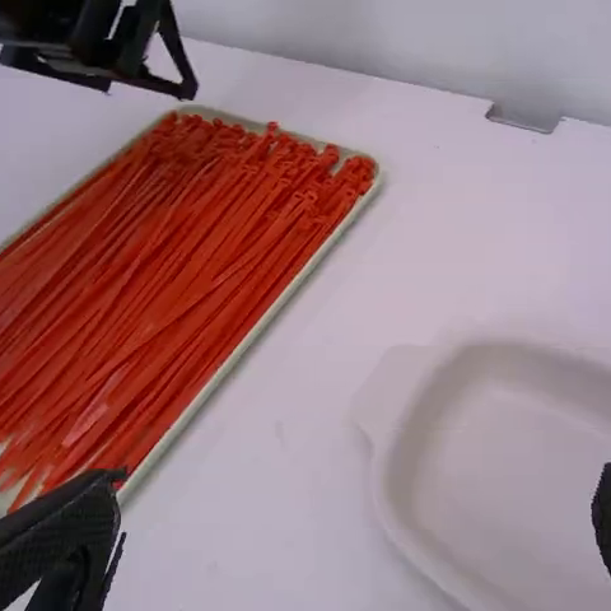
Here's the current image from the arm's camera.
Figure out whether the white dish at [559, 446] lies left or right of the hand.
Right.

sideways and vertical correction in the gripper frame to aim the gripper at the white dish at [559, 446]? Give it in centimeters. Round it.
11 centimetres to the right, 12 centimetres down.

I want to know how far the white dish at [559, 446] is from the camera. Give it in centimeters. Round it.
Around 28 centimetres.

